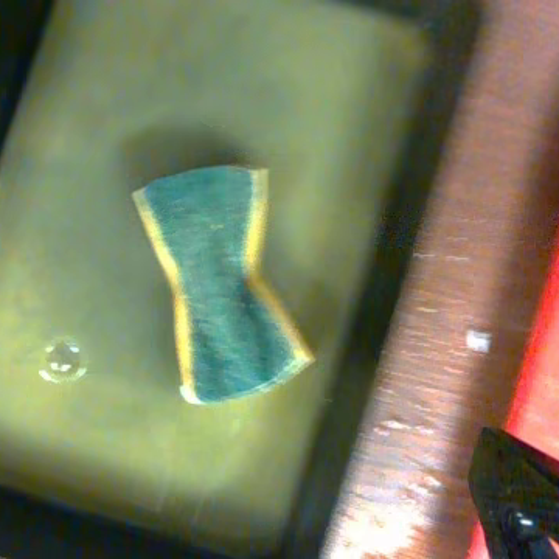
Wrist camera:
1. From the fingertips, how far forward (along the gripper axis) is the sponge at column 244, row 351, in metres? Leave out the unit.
0.094
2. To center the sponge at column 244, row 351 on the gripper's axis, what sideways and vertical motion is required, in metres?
right 0.008; down 0.039
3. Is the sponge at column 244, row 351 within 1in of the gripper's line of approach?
no
